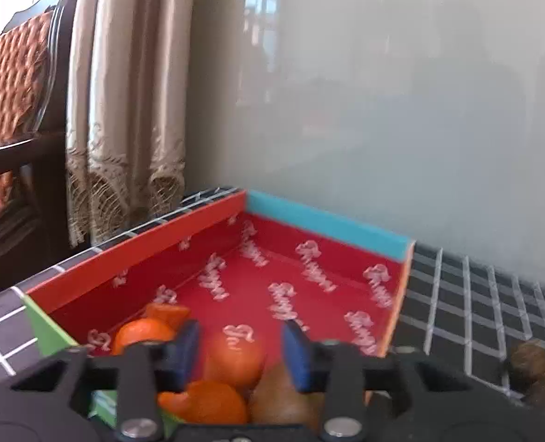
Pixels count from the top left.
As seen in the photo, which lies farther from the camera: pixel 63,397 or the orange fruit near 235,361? orange fruit near 235,361
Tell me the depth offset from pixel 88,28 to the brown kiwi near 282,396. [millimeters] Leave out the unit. -296
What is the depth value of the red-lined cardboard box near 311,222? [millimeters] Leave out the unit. 327
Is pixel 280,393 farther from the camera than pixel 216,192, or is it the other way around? pixel 216,192
